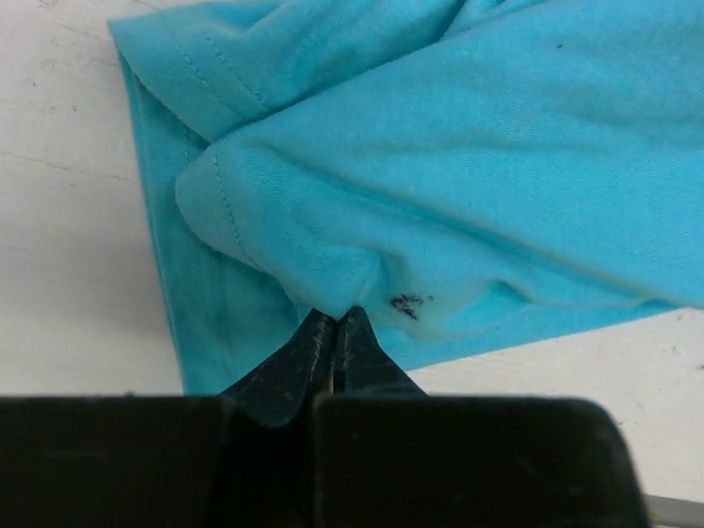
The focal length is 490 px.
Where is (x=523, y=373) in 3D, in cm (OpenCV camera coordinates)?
(6.5, 4.1, 18.3)

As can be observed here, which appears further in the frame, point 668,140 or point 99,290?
point 99,290

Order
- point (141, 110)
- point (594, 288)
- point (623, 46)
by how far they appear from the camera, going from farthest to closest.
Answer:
point (594, 288) → point (141, 110) → point (623, 46)

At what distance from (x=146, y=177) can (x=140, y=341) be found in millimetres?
58

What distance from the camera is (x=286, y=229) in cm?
13.1

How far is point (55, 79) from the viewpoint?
12.9 cm

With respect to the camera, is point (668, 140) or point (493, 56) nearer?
point (493, 56)

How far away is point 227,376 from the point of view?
17.0 centimetres

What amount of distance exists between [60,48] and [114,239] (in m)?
0.054

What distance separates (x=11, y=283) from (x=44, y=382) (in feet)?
0.126

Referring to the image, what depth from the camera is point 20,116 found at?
133 millimetres

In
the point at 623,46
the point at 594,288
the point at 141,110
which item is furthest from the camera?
the point at 594,288

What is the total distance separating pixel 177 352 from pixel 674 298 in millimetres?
164

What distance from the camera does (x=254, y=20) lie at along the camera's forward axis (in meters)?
0.121

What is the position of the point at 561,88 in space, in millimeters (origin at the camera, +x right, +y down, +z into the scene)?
(50, -42, 115)

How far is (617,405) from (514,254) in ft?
0.318

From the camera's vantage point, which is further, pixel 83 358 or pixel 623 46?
pixel 83 358

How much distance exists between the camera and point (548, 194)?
0.136 m

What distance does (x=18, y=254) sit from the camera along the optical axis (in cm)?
14.9

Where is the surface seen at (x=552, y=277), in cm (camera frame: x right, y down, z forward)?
(6.2, 0.4, 15.1)

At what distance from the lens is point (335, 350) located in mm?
107

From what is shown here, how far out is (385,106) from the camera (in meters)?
0.117
